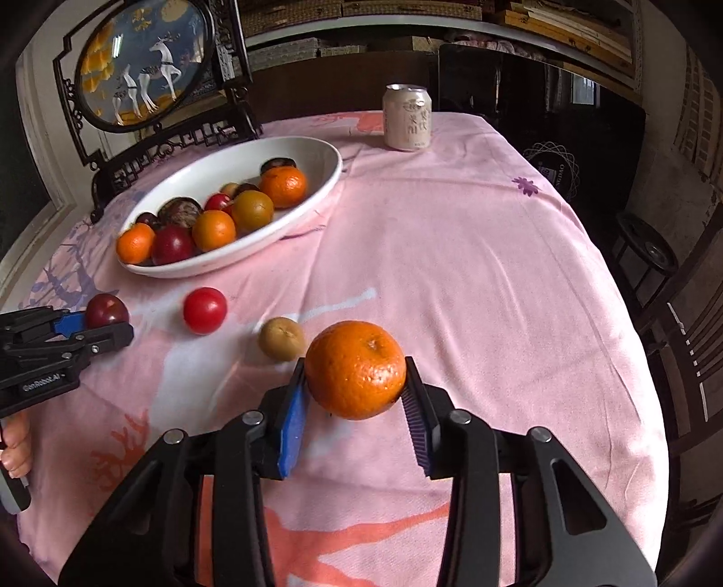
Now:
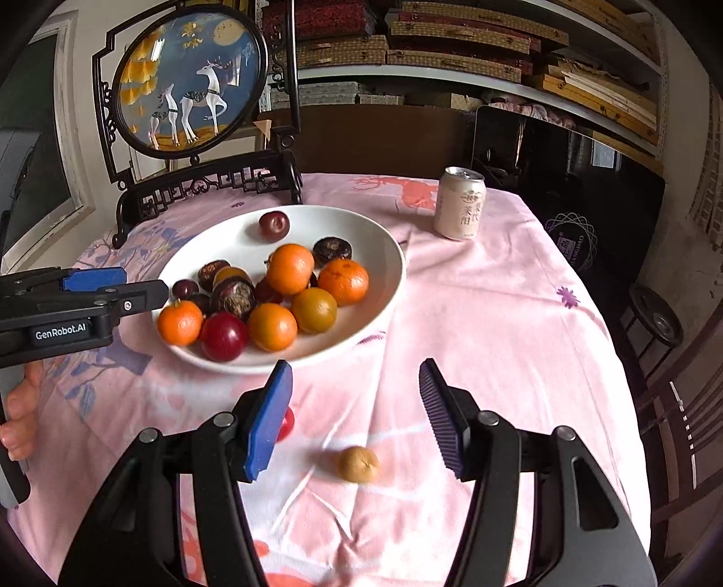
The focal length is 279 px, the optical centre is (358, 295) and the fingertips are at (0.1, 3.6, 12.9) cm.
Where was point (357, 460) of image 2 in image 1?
[275, 328]
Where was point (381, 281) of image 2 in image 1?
[319, 180]
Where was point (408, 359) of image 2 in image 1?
[345, 243]
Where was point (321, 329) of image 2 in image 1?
[257, 226]
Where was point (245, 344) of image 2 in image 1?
[189, 251]
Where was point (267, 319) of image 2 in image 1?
[206, 222]
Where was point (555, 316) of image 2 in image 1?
[512, 201]
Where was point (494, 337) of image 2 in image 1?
[441, 220]
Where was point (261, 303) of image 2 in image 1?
[203, 213]
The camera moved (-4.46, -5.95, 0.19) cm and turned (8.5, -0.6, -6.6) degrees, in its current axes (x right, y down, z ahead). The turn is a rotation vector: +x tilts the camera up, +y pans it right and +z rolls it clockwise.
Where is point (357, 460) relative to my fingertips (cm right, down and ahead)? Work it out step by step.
Match in image 1: (275, 328)
Lens distortion: too large to triangulate
Depth by eye ≈ 13.6 cm
Right of the camera ≈ 0.0 cm
Down from the camera ≈ 9.2 cm
From the fingertips = (right, down, depth) - fingertips = (0.0, 9.2, 13.6) - (0.1, 3.6, 12.9) = (-0.1, 5.6, 0.7) cm
Would closing now pinch that exact spot? no
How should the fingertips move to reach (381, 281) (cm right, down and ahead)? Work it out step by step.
Match in image 1: (319, 180)
Lens distortion: too large to triangulate
Depth by eye ≈ 26.2 cm
Right of the camera = (x - centre x) * depth / focal length = (381 - 358) * 26.2 / 279 = 2.2 cm
Down from the camera = (y - centre y) * depth / focal length = (281 - 295) * 26.2 / 279 = -1.3 cm
From the fingertips = (right, down, depth) - fingertips = (2.2, -1.3, 26.2) - (0.1, 3.6, 12.9) = (2.1, -4.9, 13.3) cm
Would closing now pinch that exact spot? no
